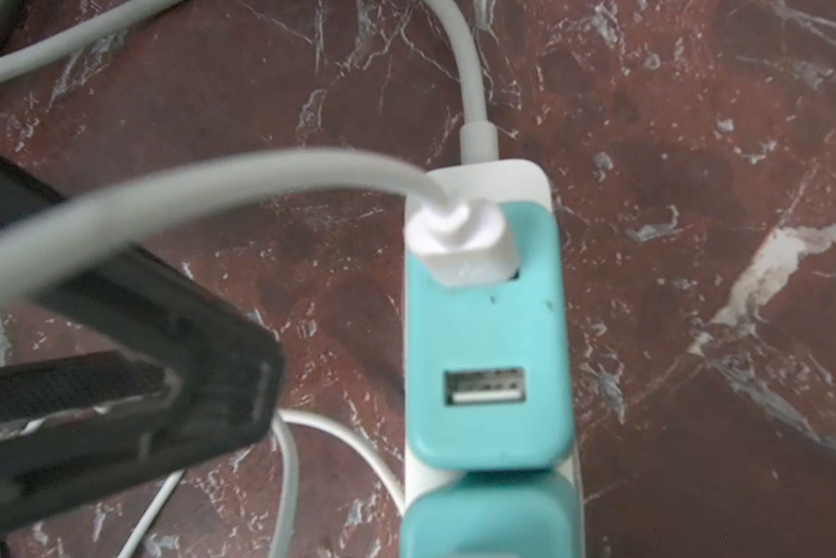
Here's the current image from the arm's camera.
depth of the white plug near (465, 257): 7.2 centimetres
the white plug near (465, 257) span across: 1.5 centimetres
